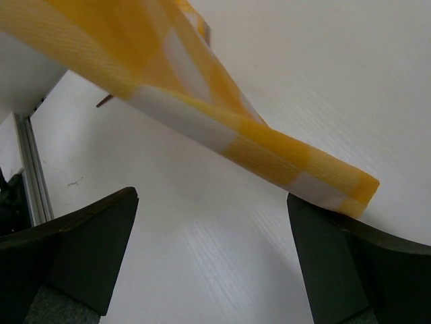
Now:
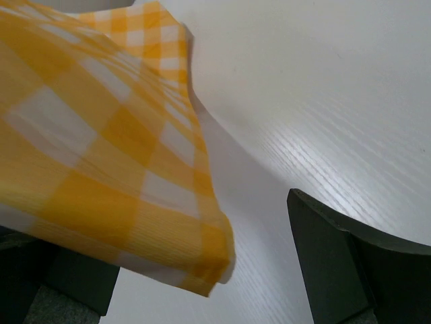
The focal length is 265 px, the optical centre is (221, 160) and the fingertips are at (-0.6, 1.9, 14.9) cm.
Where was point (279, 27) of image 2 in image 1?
[304, 31]
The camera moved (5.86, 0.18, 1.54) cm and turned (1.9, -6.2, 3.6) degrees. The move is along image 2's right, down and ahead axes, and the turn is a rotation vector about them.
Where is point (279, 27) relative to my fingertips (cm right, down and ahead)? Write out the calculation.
Same point in image 1: (304, 31)
Lens distortion: small
Without the rotation = (304, 31) rotated by (-1.9, 6.2, -3.6) degrees = (327, 31)
Shift in x = 327 − 279 = 48 px
Pixels from centre = 327 − 221 = 106 px
Depth = (focal length × move right − pixels from centre × move ahead) ÷ shift = (265 × 5.86 − 106 × 1.54) ÷ 48 = (1552.9 − 163.24) ÷ 48 = 1389.66 ÷ 48 = 29.0 cm
Right of the camera = (x − centre x) × depth ÷ focal length = (279 − 221) × 29.0 ÷ 265 = 6.3 cm
Down from the camera = (y − centre y) × depth ÷ focal length = (27 − 160) × 29.0 ÷ 265 = -14.6 cm
Offset = (right, down, depth) − fingertips = (6.3, -14.6, 29.0) − (-0.6, 1.9, 14.9) = (6.9, -16.5, 14.1) cm
Between the fingers? no
